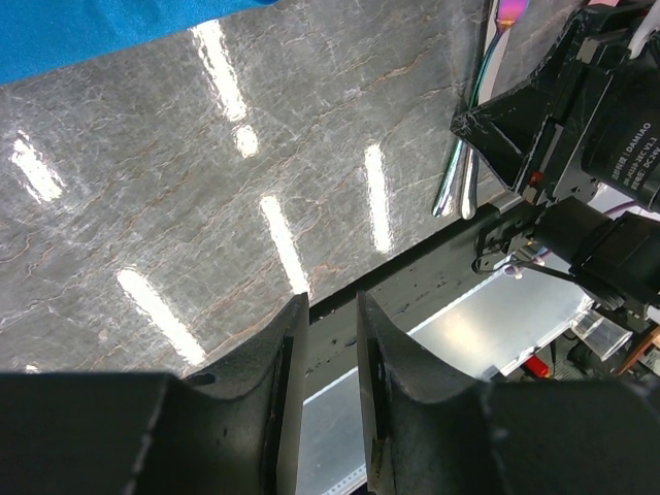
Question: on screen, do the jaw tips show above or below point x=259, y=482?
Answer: Above.

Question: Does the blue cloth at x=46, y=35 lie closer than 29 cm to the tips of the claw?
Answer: Yes.

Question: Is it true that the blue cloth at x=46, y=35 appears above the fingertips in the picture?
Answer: Yes.

